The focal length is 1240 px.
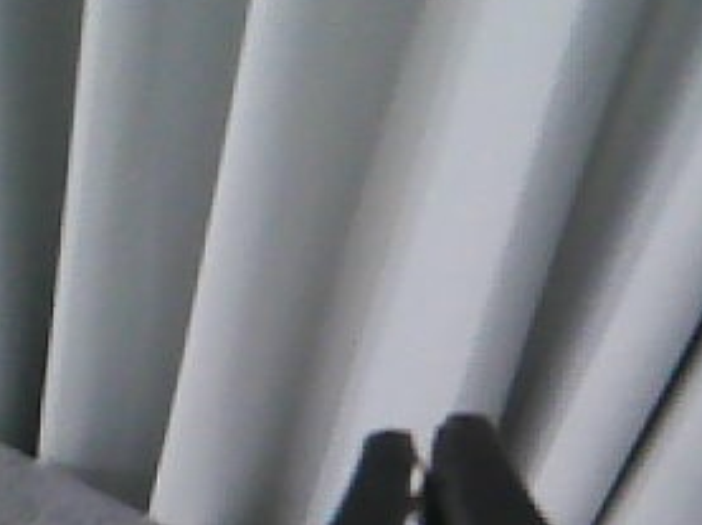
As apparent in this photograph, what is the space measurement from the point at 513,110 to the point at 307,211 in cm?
14.0

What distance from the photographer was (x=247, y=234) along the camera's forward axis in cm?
63.1

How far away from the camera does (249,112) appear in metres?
0.588

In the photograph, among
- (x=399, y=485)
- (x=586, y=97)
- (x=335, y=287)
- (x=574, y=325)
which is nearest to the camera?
(x=399, y=485)

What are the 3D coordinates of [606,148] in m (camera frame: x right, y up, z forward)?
(0.114, 0.051, 0.550)

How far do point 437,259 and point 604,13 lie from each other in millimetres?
155

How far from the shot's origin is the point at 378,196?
622 mm

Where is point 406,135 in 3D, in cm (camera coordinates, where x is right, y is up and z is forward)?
(2.7, 6.1, 59.4)

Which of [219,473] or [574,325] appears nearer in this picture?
[574,325]

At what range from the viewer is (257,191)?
2.022 ft

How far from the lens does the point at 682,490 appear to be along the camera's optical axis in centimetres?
60.1

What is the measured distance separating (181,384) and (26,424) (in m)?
0.165

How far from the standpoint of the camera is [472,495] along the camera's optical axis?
0.317 ft

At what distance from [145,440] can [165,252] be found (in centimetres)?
14.8

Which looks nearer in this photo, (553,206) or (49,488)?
(553,206)

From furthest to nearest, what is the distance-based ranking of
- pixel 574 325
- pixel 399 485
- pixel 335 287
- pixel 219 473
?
pixel 219 473 → pixel 335 287 → pixel 574 325 → pixel 399 485

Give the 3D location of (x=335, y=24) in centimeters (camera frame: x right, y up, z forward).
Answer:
(-0.7, 10.9, 56.7)

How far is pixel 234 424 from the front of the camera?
2.336 ft

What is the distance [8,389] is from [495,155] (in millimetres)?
396

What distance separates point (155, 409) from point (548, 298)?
295 mm

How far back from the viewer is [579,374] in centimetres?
60.3

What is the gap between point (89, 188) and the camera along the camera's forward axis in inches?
26.63

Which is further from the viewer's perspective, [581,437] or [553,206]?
[581,437]
